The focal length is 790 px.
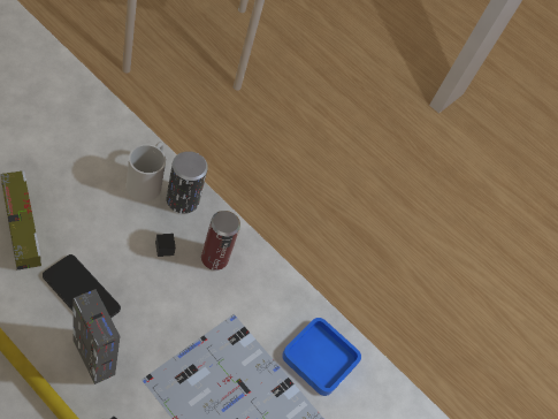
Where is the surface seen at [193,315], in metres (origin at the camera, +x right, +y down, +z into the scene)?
(-0.154, 0.192, 1.411)

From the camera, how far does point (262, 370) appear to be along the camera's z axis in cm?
138.4

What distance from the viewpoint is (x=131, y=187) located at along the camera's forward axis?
1.49 meters

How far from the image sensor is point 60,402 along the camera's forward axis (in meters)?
1.25

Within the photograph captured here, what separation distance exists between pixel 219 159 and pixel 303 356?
1.20 m

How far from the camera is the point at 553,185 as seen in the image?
2.77 m

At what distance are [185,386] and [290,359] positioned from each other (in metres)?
0.19

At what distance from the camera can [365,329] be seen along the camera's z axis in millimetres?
2298

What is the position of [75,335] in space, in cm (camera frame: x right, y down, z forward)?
(-34.1, 21.1, 129.8)

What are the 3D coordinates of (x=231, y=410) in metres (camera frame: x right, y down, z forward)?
(-0.080, 0.342, 1.332)

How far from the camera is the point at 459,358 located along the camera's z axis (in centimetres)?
231.6

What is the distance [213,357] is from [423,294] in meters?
1.17

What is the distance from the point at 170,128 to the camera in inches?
99.99

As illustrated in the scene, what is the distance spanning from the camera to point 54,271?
1.39 metres

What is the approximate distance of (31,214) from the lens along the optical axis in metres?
1.41
